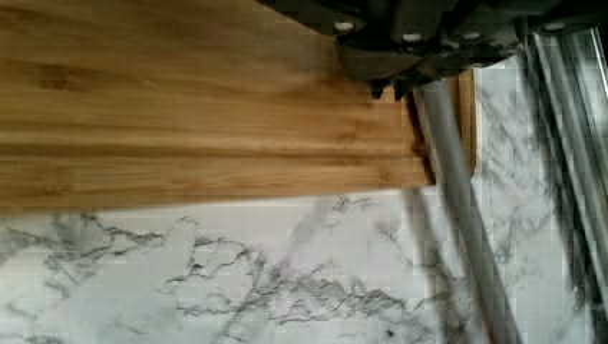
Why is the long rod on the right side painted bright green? The long rod on the right isn't green; it's grey.
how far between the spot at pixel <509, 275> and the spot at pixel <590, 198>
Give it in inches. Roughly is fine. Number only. 4
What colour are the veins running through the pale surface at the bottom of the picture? The veins are dark grey.
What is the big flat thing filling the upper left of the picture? It looks like a wooden board, perhaps a cutting board.
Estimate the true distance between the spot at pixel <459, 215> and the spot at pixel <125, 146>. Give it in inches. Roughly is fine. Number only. 6
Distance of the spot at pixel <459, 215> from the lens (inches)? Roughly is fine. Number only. 8
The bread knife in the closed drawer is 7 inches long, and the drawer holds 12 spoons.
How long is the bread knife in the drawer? The bread knife is 7 inches long.
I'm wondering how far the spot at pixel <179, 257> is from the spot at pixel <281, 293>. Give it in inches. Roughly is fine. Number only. 2
